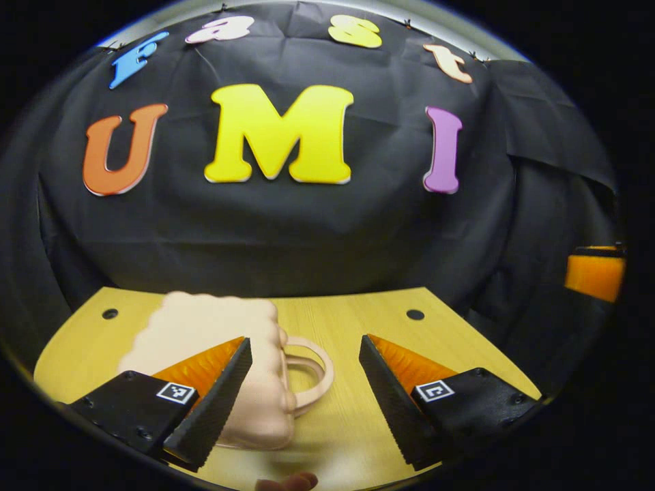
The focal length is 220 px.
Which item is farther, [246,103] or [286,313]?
[286,313]

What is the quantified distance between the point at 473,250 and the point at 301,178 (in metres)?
0.62

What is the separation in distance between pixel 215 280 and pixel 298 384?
35.4 cm

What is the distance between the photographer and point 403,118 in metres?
0.45

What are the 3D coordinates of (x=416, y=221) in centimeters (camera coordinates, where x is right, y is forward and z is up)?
(24.6, 55.6, 7.5)

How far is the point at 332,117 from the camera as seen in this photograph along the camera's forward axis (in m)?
0.42

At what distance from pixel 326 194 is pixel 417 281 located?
0.42 metres

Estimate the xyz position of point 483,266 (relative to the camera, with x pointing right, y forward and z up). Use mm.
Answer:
(584, 649, -87)

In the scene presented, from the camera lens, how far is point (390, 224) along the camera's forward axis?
0.54 meters

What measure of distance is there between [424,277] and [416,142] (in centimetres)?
46.2

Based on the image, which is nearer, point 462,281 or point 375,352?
point 375,352

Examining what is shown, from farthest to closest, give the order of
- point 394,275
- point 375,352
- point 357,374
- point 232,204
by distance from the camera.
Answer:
1. point 394,275
2. point 232,204
3. point 357,374
4. point 375,352

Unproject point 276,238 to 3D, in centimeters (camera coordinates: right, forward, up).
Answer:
(-11.7, 48.7, 1.9)

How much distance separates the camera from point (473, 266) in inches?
25.64

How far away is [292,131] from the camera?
41.1 centimetres

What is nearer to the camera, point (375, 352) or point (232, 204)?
point (375, 352)

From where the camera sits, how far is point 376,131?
17.73 inches

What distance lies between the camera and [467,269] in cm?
65.3

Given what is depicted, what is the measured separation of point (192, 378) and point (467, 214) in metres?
0.75

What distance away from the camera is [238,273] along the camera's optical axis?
0.50 metres

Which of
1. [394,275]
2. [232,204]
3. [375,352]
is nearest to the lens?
[375,352]

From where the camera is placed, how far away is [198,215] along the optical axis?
427 mm

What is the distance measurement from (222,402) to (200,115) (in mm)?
561
